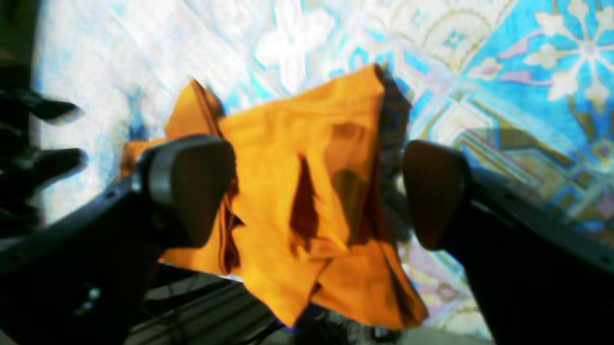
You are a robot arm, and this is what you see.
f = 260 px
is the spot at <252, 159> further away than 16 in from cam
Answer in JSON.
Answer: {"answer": false}
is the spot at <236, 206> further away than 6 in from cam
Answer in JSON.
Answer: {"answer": true}
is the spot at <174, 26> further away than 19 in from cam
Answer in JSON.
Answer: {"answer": false}
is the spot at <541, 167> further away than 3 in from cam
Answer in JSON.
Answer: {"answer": true}
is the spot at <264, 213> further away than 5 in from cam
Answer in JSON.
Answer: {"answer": true}
